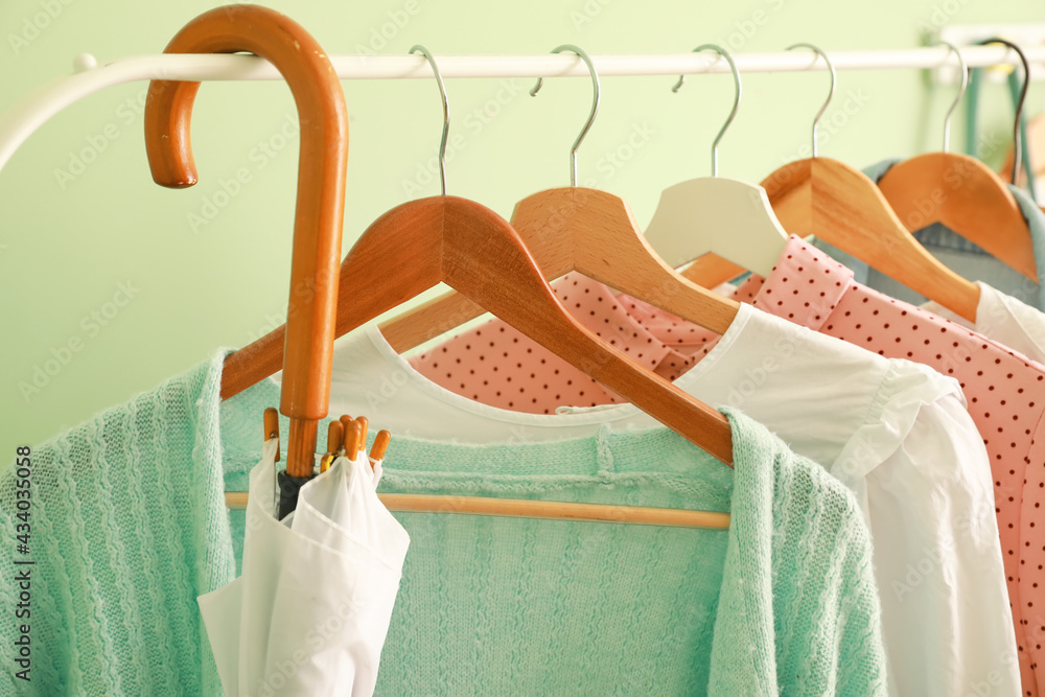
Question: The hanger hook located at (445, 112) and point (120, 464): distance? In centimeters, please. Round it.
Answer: Going straight from the hanger hook located at (445, 112) to point (120, 464) covers 36 cm.

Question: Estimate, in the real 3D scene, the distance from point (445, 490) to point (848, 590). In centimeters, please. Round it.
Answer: Point (445, 490) and point (848, 590) are 31 cm apart.

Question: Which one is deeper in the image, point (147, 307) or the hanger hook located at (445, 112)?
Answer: Checking the hanger hook located at (445, 112) against point (147, 307), the farther from the camera turns out to be point (147, 307).

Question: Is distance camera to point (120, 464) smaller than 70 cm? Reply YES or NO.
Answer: NO

